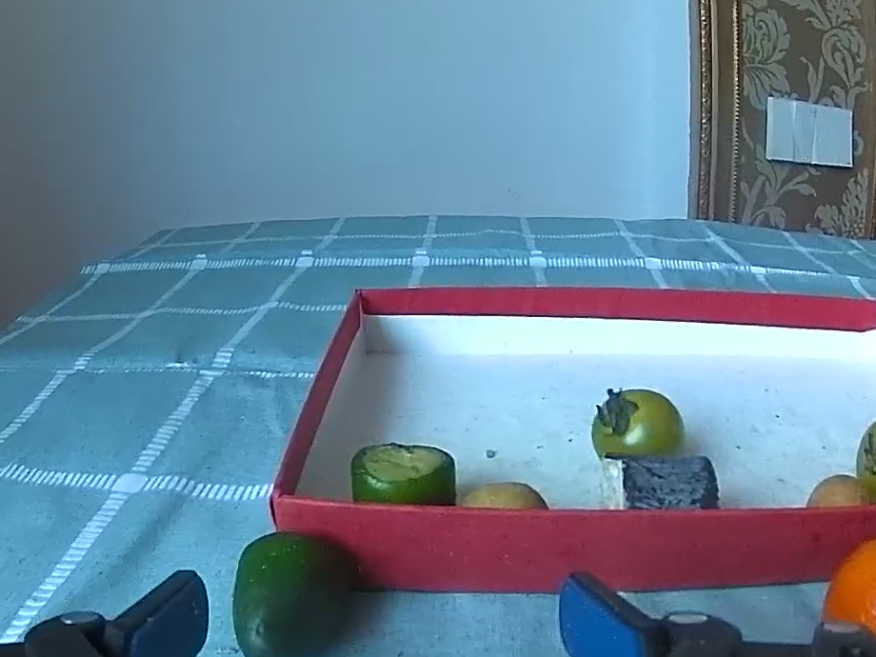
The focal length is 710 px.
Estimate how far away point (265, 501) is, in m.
0.257
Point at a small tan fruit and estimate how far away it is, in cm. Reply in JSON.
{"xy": [836, 483], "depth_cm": 20.0}
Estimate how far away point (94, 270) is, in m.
0.571
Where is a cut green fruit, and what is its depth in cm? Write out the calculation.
Location: (291, 587)
Edges: (232, 593), (346, 616)
Apparent span = √((346 − 232)² + (616 − 593)²) = 116 px
True span ≈ 3.1 cm
Depth = focal length × true span ÷ apparent span = 710 × 3.1 ÷ 116 = 19.0 cm
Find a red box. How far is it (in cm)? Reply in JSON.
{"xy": [503, 363], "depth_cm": 34.6}
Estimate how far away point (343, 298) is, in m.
0.461
